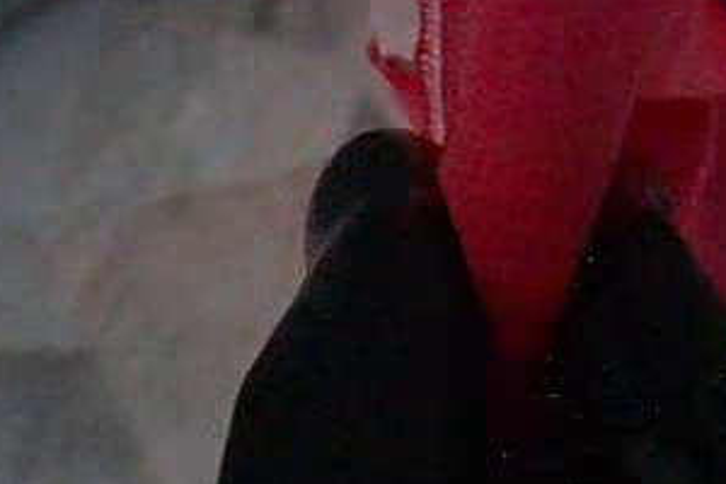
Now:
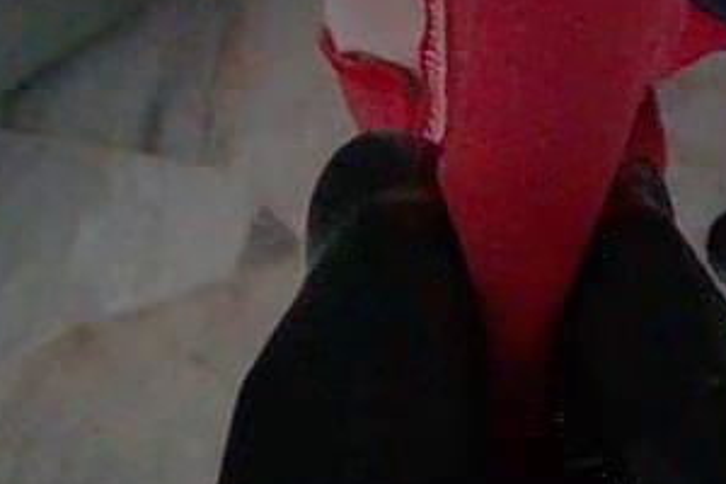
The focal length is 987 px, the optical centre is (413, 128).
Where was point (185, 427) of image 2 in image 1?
[271, 301]
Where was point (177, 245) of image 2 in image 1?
[280, 125]
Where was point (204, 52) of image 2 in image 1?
out of view
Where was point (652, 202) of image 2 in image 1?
on the gripper
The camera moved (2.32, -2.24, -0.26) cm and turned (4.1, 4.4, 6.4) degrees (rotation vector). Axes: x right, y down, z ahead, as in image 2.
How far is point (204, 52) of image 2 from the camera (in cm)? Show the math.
In image 1: out of view, so can't triangulate
Estimated depth ≈ 81.1 cm
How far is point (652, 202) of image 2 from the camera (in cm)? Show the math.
In image 1: it moves with the camera, so can't triangulate
Estimated depth ≈ 7.2 cm
